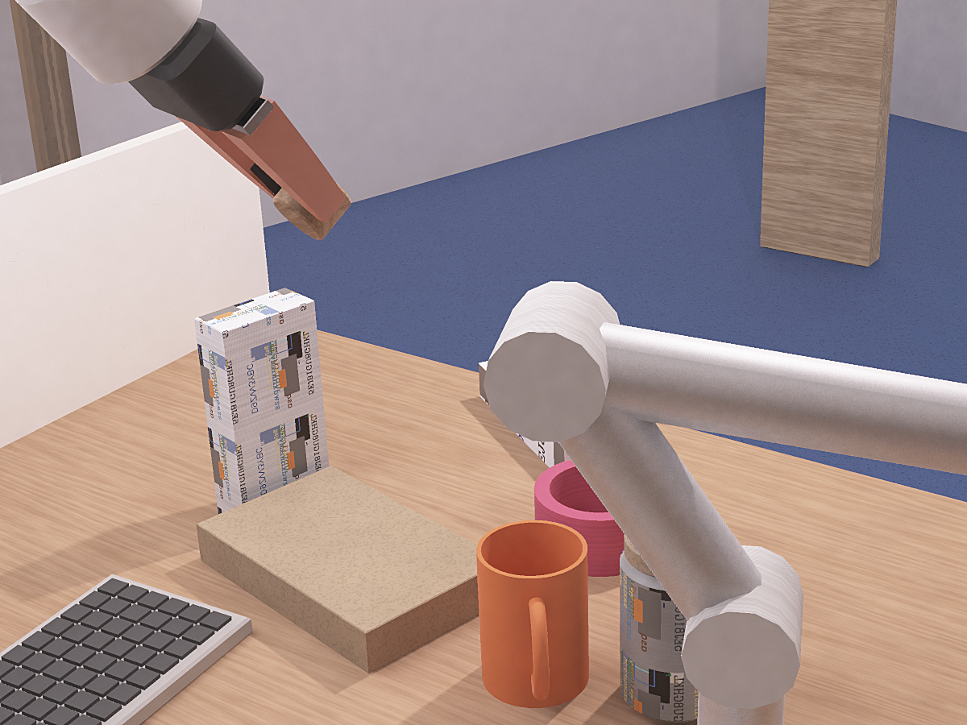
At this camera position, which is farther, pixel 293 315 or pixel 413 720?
pixel 293 315

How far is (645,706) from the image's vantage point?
102.0 cm

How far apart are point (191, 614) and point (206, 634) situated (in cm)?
3.0

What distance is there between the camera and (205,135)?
813 millimetres

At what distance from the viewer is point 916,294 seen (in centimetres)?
339.2

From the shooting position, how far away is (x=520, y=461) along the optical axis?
1353mm

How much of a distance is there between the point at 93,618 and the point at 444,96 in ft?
10.351

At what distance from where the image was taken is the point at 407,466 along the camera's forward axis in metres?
1.353

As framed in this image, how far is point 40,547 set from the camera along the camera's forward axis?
1.254 meters

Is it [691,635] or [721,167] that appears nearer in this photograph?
[691,635]

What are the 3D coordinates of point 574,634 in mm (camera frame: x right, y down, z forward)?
(59, 175, 1033)

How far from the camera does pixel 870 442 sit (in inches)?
32.68

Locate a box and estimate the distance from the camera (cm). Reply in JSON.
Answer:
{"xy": [346, 565], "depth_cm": 114.8}

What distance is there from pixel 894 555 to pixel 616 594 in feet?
0.703

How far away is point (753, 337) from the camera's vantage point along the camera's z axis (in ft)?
10.564

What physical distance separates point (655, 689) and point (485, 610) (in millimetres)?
119

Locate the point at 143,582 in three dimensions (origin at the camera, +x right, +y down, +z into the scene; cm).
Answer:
(-25.5, 16.5, 120.1)

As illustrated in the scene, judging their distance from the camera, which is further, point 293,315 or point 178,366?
point 178,366
